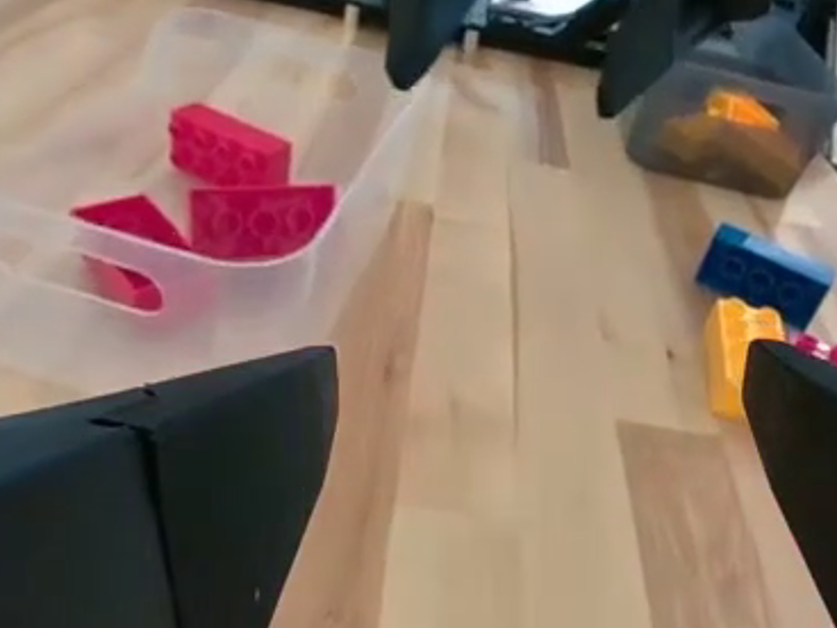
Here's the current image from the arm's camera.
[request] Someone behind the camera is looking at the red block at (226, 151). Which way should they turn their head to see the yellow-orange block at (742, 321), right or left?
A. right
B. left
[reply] A.
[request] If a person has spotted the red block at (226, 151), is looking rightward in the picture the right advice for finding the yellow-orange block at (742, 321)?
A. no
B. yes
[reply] B.
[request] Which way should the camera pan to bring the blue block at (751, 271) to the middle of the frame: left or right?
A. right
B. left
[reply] A.
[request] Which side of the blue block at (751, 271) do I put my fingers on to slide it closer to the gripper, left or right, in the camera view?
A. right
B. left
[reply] A.
